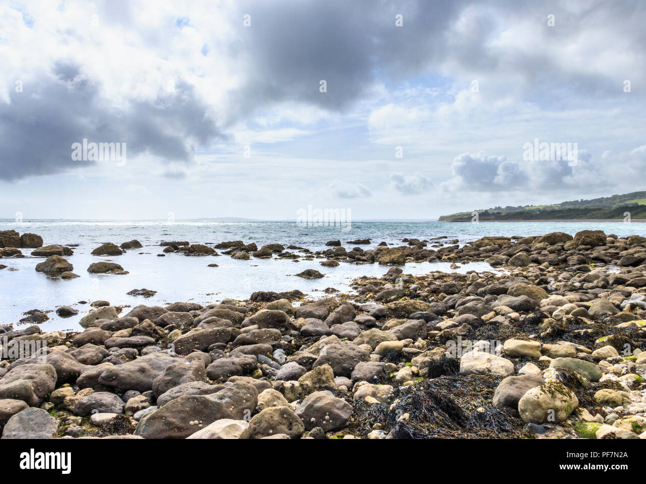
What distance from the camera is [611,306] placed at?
8914 millimetres

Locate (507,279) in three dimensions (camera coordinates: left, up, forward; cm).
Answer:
(-848, -171, 1653)

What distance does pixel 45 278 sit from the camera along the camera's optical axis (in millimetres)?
18812

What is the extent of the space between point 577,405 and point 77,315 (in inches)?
528

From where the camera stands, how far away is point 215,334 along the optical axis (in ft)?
27.9

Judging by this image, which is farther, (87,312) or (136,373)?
(87,312)

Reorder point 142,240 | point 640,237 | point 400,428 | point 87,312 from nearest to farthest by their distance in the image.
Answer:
point 400,428, point 87,312, point 640,237, point 142,240

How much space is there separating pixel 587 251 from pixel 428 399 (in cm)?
2735

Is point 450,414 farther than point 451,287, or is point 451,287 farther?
point 451,287

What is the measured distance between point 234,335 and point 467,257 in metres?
23.9

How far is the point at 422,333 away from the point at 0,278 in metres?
21.4

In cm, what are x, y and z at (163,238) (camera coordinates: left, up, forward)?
(2462, 49, 5590)

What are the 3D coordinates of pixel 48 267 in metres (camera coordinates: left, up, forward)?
(15.38, -1.44, 20.28)

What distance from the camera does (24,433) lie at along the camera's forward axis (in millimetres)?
4398

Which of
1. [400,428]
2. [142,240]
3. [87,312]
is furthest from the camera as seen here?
[142,240]

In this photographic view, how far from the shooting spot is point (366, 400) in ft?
16.2

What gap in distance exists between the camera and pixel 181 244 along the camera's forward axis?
39753 millimetres

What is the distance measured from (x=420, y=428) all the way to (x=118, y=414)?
13.4 feet

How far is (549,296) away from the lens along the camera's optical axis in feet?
35.8

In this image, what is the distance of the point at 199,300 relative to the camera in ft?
46.1

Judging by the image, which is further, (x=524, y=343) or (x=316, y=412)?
(x=524, y=343)

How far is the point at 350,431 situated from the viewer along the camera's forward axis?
4370mm
